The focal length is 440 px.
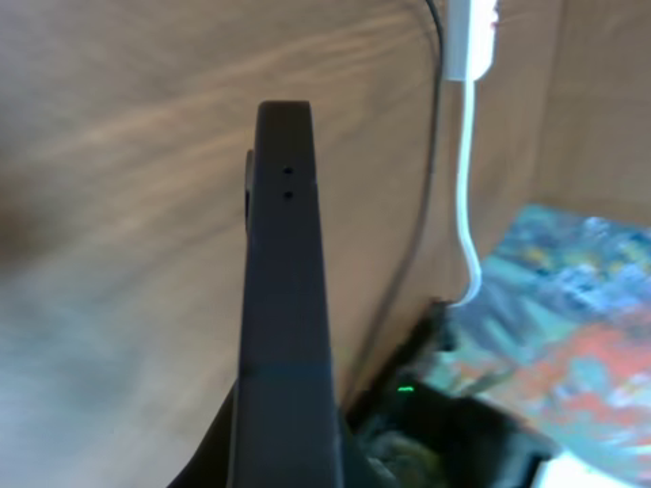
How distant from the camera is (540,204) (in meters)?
0.893

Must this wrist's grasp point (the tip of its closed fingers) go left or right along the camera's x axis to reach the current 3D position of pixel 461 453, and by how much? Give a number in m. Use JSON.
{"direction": "right", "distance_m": 0.136}

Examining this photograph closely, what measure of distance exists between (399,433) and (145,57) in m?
0.419

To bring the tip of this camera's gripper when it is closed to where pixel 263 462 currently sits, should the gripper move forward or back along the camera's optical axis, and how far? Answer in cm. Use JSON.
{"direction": "back", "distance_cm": 3.4}

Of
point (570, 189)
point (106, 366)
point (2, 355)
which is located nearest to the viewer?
point (2, 355)

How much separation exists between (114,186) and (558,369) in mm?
1143

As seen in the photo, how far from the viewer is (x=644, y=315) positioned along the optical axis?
2.962ft

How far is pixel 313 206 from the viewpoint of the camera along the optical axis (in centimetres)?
9.6

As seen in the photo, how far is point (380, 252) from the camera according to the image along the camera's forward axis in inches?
17.02

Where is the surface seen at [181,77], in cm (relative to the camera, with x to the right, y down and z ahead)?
(-7.1, -8.1, 20.9)

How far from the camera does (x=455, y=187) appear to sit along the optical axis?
536mm

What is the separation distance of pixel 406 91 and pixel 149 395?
0.310m

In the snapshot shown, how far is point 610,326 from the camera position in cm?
95.4

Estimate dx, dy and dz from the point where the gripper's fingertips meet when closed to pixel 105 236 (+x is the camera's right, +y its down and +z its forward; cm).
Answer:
(-9.5, -3.7, 10.4)

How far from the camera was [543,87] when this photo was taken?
28.70 inches

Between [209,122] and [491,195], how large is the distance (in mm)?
531

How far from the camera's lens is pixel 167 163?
0.216 meters

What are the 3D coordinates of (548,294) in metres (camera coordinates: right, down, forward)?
(0.480, 0.110, 0.992)

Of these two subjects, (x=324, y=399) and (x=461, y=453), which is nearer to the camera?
(x=324, y=399)

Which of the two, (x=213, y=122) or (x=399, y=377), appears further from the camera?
(x=399, y=377)

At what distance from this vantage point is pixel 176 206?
8.94 inches

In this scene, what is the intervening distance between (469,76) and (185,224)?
32.8 centimetres

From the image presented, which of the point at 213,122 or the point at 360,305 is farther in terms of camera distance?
the point at 360,305

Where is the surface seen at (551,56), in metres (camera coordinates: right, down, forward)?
(0.351, -0.294, 0.716)

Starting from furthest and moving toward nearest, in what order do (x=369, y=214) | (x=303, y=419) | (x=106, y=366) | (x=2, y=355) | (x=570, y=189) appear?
(x=570, y=189) > (x=369, y=214) > (x=106, y=366) > (x=2, y=355) > (x=303, y=419)

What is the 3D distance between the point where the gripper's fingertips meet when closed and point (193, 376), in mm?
198

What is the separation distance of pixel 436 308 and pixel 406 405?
16.2 cm
